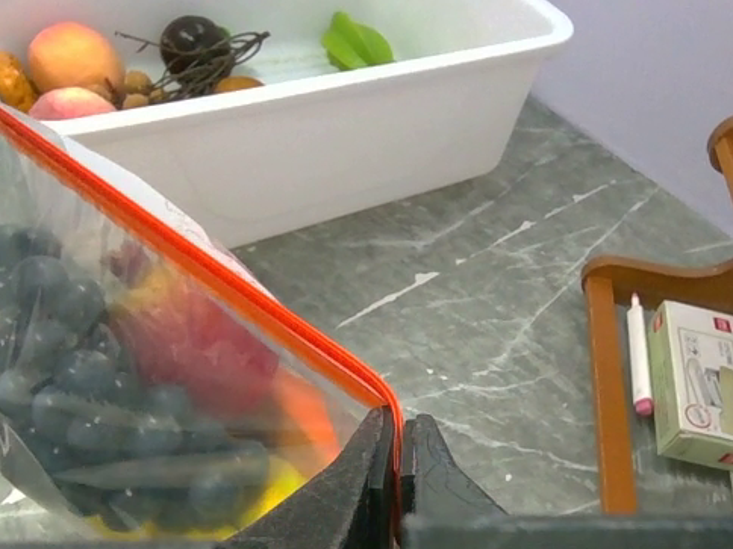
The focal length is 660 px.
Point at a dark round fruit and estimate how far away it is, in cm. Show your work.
Position in the image: (193, 44)
Edge pixels: (161, 54), (219, 27)
Apparent size = sqrt((219 - 161)^2 + (54 - 27)^2) = 64 px
Physical size: about 5.7 cm
Depth = focal length * physical size / apparent size = 660 * 5.7 / 64 = 58.8 cm
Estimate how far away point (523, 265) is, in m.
0.549
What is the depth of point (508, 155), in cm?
64.7
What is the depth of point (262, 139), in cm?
41.8
